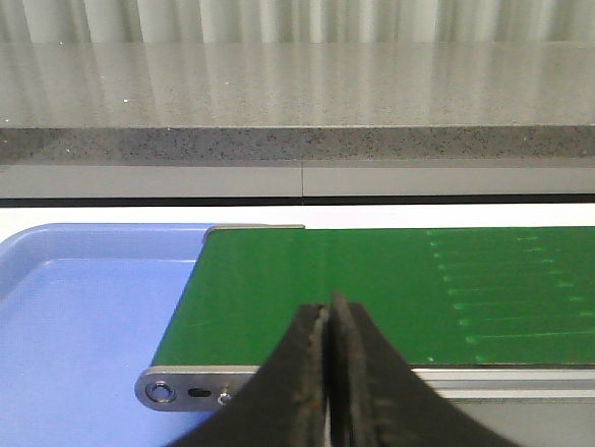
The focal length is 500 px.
Relative to the blue tray at (92, 290), is the green conveyor belt at (489, 295) on the left or the right in the image? Answer: Right
Is the gripper's fingertip position short of the green conveyor belt at (489, 295) after moving 300 mm forward? True or false? Answer: False
Is 170 mm of forward travel enough to carry the fingertips beyond the point where they line up with the blue tray at (92, 290)? True or false? Answer: False
